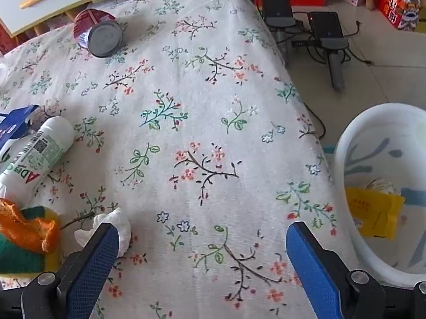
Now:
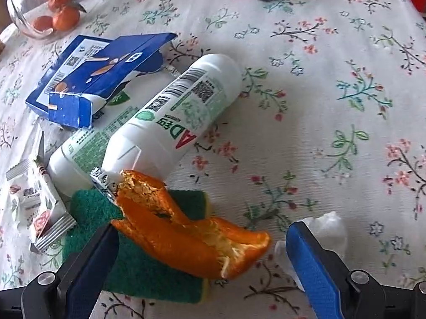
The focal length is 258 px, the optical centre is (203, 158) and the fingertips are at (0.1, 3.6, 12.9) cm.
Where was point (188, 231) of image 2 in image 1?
[26, 226]
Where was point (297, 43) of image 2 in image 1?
[120, 88]
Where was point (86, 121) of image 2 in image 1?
out of view
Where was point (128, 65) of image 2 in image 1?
[7, 135]
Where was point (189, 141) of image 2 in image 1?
[34, 178]
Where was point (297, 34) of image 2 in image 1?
[122, 80]
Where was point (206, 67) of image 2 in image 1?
[44, 129]
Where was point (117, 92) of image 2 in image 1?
[4, 154]
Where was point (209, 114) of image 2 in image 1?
[46, 159]
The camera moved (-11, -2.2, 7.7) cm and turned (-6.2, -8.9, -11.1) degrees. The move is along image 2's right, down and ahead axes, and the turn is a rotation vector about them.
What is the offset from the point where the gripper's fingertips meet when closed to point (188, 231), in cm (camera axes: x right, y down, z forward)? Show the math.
Match in image 1: (26, 226)
Lens distortion: too large to triangulate
Depth ≈ 10.6 cm
Right of the camera = (x − centre x) × depth / focal length = (188 − 203) × 10.6 / 258 = -0.6 cm
Down from the camera = (y − centre y) × depth / focal length = (231 − 158) × 10.6 / 258 = 3.0 cm
Offset = (right, down, depth) − fingertips = (-0.6, 3.0, 10.6) − (0.1, 3.6, 12.9) = (-0.7, -0.6, -2.3) cm
Between the fingers? maybe
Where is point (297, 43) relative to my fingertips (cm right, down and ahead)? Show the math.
Match in image 1: (120, 88)
Lens distortion: too large to triangulate
Depth ≈ 19.1 cm
Right of the camera ≈ 8.0 cm
Down from the camera ≈ -9.6 cm
Offset = (right, down, depth) − fingertips = (8.0, -9.6, 19.1) − (0.1, 3.6, 12.9) = (7.9, -13.2, 6.2) cm
Between the fingers? no
